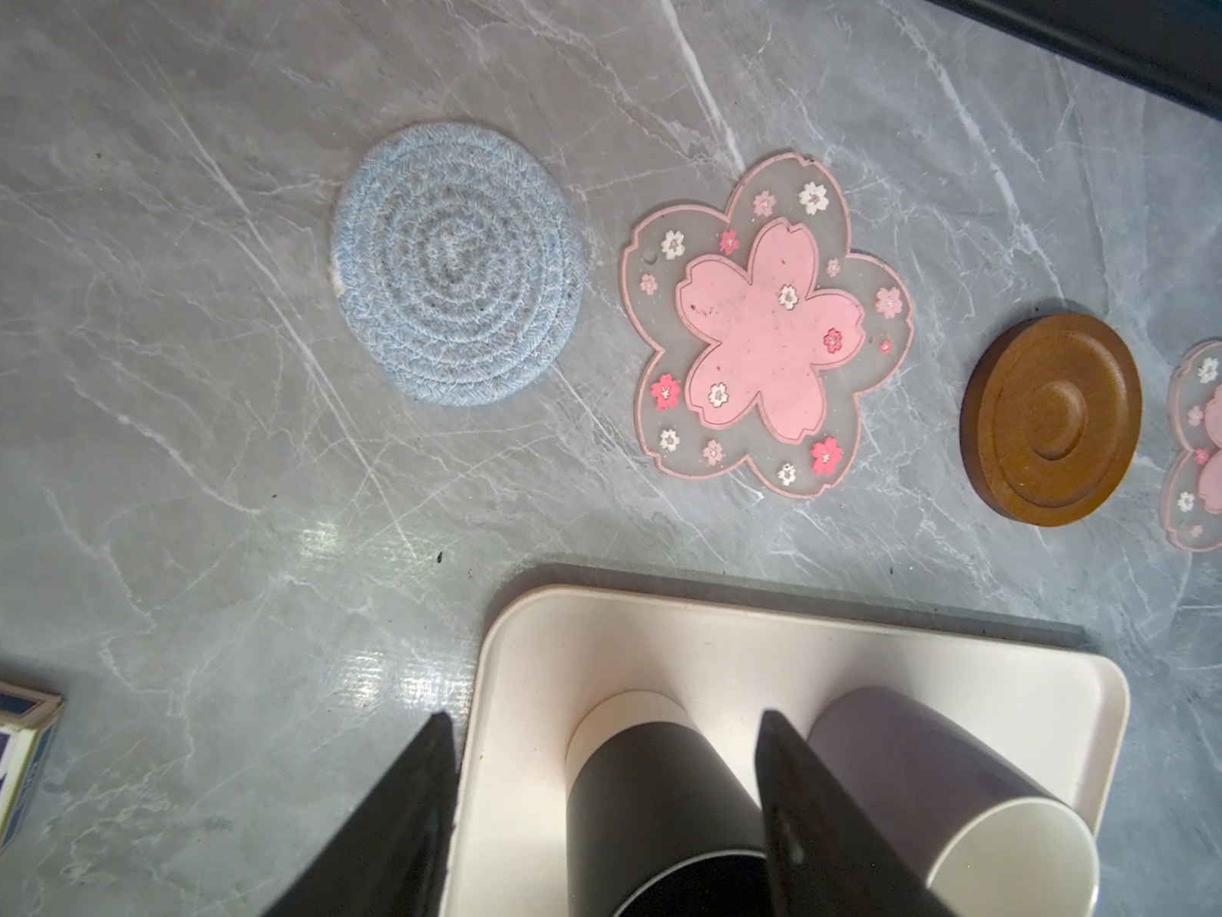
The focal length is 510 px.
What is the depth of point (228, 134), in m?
0.203
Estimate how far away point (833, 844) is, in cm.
6.4
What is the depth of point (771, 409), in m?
0.256
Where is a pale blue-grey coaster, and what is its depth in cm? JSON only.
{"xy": [457, 262], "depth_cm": 21.8}
